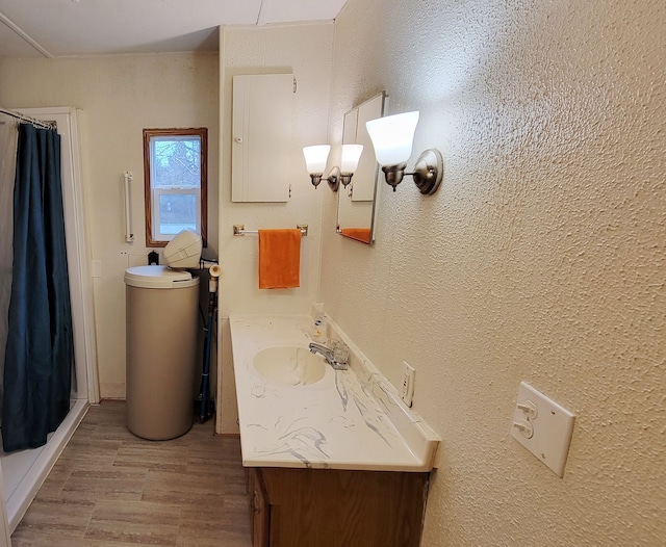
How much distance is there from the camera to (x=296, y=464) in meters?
0.90

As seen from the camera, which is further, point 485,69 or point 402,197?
point 402,197

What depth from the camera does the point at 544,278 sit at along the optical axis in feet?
1.98

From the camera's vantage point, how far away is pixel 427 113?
99 cm

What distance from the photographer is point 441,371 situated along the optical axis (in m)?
0.90

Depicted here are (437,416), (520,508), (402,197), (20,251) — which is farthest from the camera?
(20,251)

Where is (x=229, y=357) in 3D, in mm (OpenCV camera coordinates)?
(-642, 520, 2189)

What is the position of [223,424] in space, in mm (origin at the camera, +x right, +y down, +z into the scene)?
(-703, 969, 2260)

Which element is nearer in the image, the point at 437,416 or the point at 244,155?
the point at 437,416

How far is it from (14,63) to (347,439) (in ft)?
9.81

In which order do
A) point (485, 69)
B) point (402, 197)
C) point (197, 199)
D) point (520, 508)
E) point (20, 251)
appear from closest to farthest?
1. point (520, 508)
2. point (485, 69)
3. point (402, 197)
4. point (20, 251)
5. point (197, 199)

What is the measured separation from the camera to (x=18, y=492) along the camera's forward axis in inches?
67.2

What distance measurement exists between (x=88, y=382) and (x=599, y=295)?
3.01 metres

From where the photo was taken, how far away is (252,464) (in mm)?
894

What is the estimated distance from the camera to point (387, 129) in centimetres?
92

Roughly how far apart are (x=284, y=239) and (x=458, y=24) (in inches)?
53.9

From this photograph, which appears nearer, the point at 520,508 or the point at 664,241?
the point at 664,241

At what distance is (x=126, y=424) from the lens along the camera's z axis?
234 cm

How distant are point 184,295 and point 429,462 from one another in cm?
169

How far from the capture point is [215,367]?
8.43 ft

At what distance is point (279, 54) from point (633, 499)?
7.14 ft

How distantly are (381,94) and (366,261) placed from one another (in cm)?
60

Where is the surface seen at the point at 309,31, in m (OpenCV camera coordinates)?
(-0.12, -1.28, 1.87)
